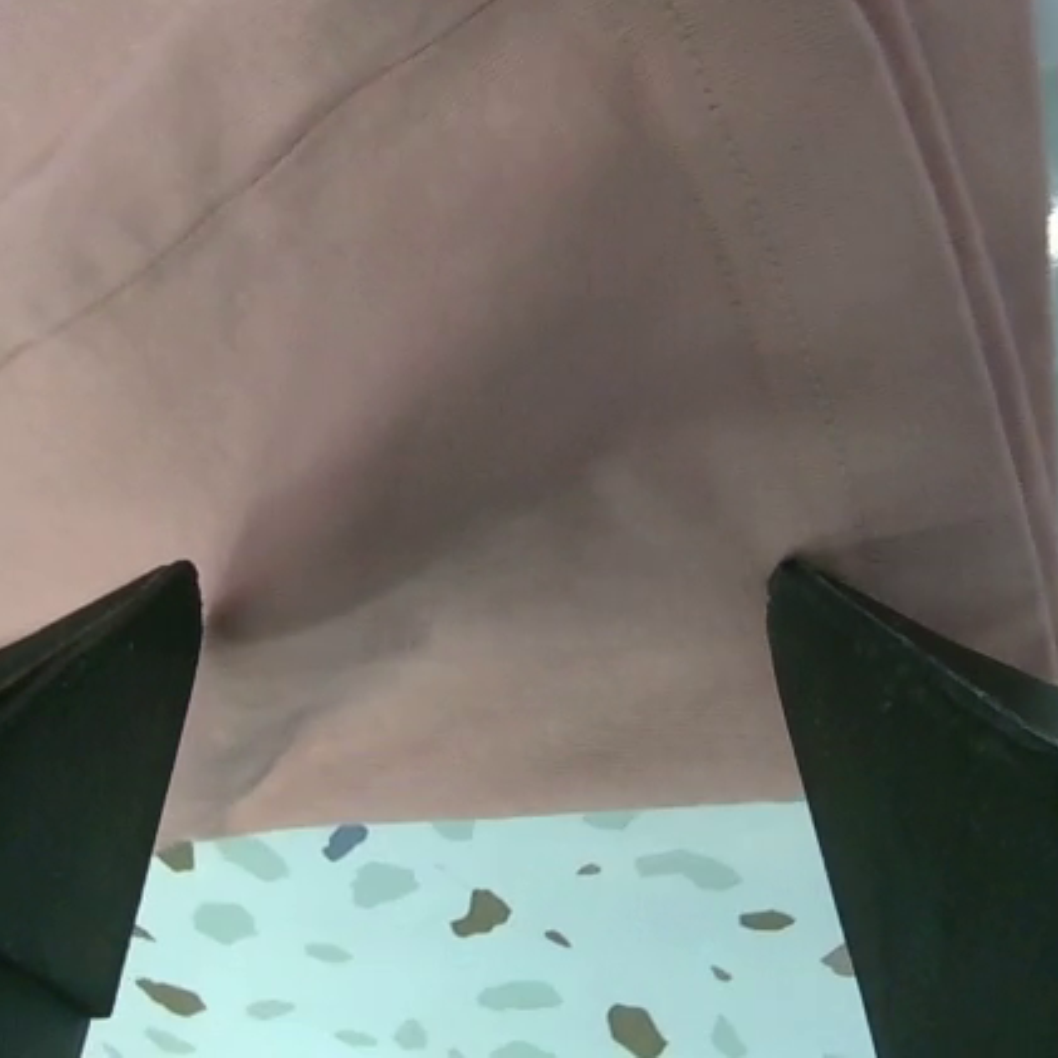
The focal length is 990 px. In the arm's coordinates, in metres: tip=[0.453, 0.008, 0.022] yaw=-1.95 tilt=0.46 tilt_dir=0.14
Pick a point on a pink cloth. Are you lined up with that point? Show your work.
Pink cloth: at (476, 252)
Where the gripper would land: (491, 571)
Error right in the image ≈ -0.002 m
Error up in the image ≈ 0.050 m
Image right, in the arm's axes = (cos(yaw), sin(yaw)) = (cos(-1.95), sin(-1.95)) = (-0.370, -0.929)
Image up, in the arm's axes = (-sin(yaw), cos(yaw)) = (0.929, -0.370)
Move = error right × image right + error up × image up = -0.002 × (-0.370, -0.929) + 0.050 × (0.929, -0.370) = (0.047, -0.017) m
Target = tip + move = (0.453, 0.008) + (0.047, -0.017) = (0.500, -0.009) m
Length of the move = √(0.047² + (-0.017)²) = 0.050 m
Lined up (within 0.02 m)? 0.050 ≥ 0.02, so no
